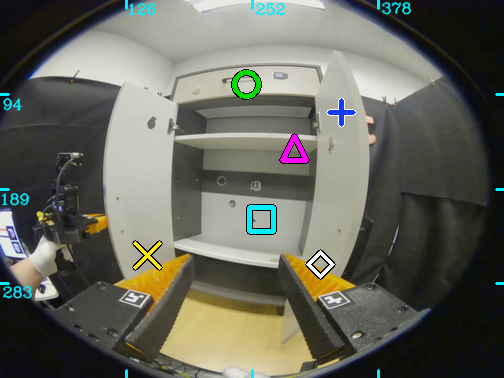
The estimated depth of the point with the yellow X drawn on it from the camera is 44.1 cm.
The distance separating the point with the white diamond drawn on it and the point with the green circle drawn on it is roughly 60.0 cm.
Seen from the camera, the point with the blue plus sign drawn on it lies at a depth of 23.2 cm.
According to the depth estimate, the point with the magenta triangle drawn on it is 63.2 cm from the camera.
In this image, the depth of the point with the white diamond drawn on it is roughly 29.4 cm.
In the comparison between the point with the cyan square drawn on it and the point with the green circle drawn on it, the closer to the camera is the point with the green circle drawn on it.
